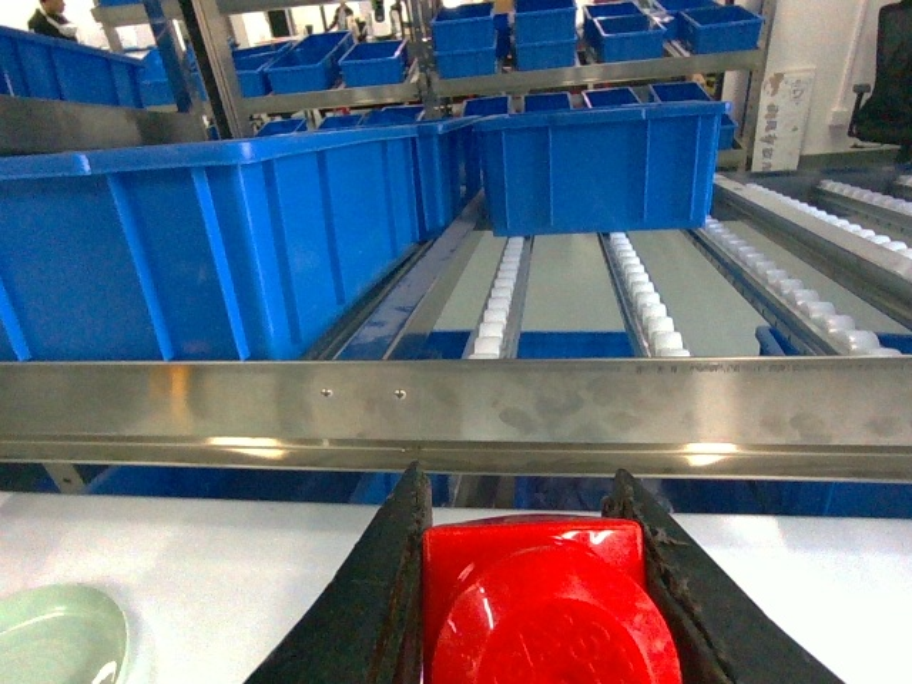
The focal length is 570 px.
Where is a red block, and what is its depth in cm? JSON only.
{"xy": [536, 599], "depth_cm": 6.7}
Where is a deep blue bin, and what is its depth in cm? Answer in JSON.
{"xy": [622, 167], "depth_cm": 78.8}
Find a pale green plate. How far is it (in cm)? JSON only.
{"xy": [61, 630], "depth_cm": 44.7}
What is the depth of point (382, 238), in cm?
67.8
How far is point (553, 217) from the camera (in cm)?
82.8
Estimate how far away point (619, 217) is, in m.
0.819
